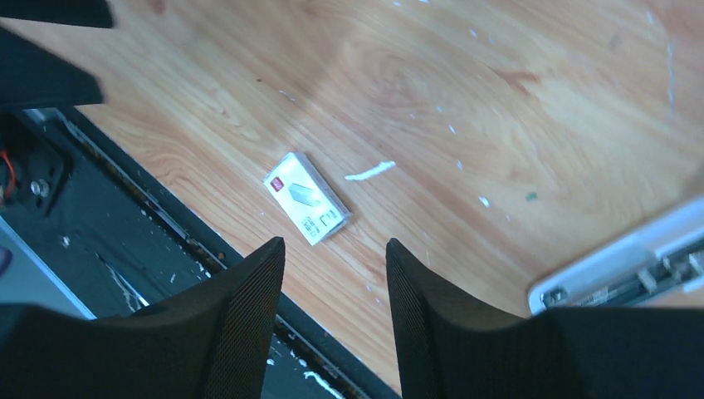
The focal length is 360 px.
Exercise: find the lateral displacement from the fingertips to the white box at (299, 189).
Looks like 26 mm to the left.
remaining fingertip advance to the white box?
The white box: 70 mm.
